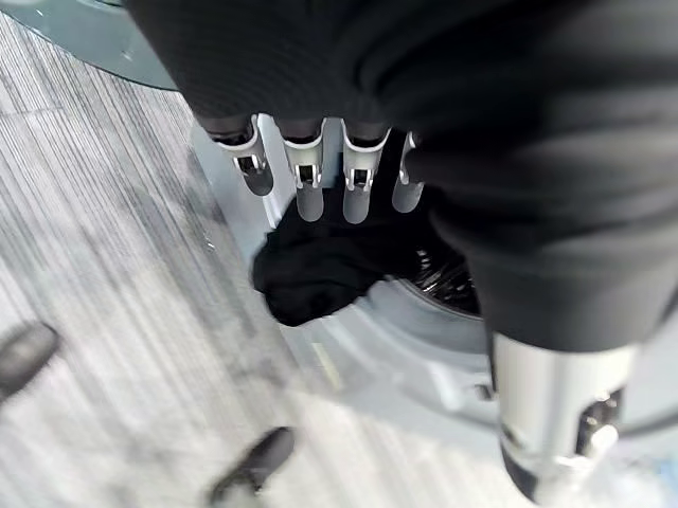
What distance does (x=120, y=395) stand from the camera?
0.506m

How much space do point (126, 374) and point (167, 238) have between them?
225 mm

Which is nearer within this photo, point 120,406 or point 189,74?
point 189,74

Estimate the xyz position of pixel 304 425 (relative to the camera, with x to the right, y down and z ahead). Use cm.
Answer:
(-8.1, 30.1, 64.6)

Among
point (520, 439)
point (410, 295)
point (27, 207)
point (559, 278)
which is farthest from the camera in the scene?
point (27, 207)

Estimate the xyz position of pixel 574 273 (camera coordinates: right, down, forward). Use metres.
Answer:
(0.041, 0.000, 0.059)

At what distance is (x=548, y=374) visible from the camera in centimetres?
7.6

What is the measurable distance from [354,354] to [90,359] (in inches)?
15.51

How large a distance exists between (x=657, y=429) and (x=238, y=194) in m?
0.555

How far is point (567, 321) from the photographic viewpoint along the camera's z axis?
0.215 ft

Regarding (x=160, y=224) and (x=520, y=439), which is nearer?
(x=520, y=439)

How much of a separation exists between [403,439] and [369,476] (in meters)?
0.112

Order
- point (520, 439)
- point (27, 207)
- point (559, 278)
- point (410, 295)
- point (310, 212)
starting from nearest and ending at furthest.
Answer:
point (559, 278)
point (520, 439)
point (310, 212)
point (410, 295)
point (27, 207)

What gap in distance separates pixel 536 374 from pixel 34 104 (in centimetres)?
71.7

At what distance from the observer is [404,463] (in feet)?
2.481

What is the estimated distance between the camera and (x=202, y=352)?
0.571m

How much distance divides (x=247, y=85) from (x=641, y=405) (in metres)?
0.296

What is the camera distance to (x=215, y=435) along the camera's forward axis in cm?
56.6

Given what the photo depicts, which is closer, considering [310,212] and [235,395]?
[310,212]

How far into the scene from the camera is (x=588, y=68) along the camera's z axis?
4.4 centimetres

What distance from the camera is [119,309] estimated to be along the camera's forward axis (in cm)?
51.8

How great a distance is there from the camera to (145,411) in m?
0.520

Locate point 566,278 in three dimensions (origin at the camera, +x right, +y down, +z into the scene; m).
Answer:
(0.040, 0.001, 0.060)
